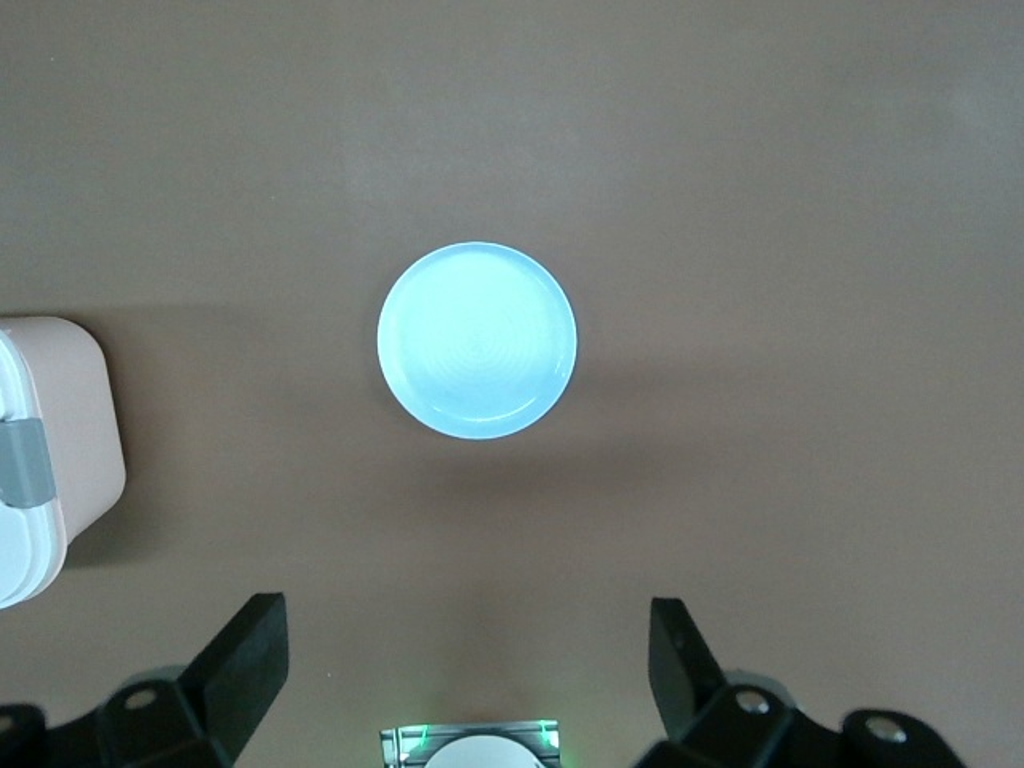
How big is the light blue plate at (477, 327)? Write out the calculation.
Real size ≈ 18.3 cm
Edge pixels: (378, 340), (575, 340)
Apparent size = 575 - 378 = 197 px
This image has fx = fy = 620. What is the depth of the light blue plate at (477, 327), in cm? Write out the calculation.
Depth = focal length · real size / apparent size = 620 · 18.3 / 197 = 57.6 cm
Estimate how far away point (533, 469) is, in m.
0.622
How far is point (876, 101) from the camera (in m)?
0.556
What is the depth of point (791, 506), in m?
0.638
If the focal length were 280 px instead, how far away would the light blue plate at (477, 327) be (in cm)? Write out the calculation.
Depth = focal length · real size / apparent size = 280 · 18.3 / 197 = 26.0 cm
